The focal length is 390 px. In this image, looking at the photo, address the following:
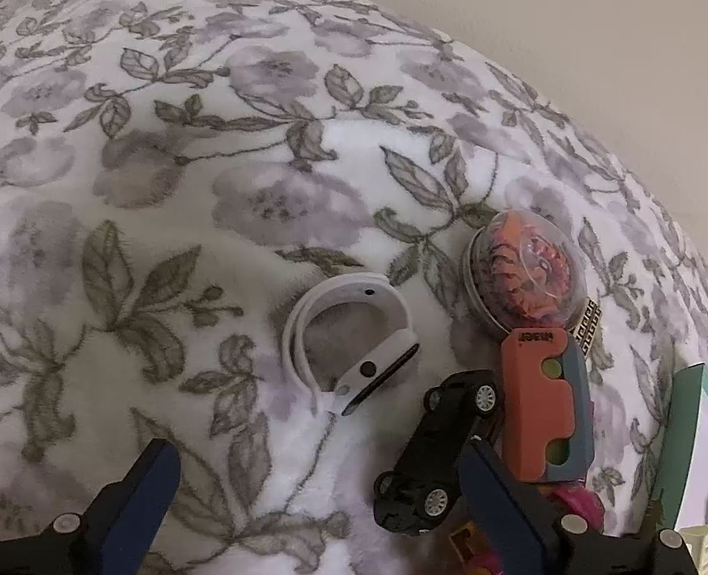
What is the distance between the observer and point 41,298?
13.6 cm

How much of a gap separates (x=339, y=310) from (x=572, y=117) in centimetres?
34.0

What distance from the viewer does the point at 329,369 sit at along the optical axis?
0.16 metres

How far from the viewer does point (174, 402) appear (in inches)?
5.40

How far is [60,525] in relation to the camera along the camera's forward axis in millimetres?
51

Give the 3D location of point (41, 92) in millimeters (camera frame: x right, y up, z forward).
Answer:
(-216, 153, 185)

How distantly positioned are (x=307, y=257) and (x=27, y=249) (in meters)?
0.14

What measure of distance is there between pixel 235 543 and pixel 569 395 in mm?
150

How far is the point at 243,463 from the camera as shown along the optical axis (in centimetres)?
13.5

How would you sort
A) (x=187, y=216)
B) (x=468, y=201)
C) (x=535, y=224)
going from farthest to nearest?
(x=468, y=201) > (x=535, y=224) > (x=187, y=216)

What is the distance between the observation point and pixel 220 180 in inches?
7.29

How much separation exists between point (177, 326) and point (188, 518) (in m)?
0.08

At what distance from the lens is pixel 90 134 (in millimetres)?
179

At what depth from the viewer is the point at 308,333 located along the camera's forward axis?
16.4 centimetres

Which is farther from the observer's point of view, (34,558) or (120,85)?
(120,85)

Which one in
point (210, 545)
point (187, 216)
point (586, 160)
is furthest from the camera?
point (586, 160)

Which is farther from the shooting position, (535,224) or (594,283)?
(594,283)

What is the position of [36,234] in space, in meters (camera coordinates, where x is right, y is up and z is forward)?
(-0.157, 0.033, 0.145)

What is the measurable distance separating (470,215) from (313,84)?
134mm

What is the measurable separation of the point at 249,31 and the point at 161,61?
0.248 ft

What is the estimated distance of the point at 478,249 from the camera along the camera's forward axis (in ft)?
0.62

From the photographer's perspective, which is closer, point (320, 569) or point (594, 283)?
point (320, 569)

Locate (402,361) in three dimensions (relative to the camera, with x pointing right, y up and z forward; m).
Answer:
(0.018, -0.027, 0.139)
